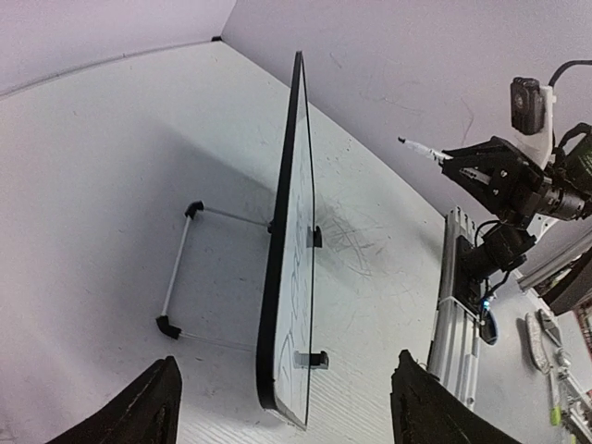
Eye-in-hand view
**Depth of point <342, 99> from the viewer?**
69.3cm

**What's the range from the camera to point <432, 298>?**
47.8cm

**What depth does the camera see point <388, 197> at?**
60.2cm

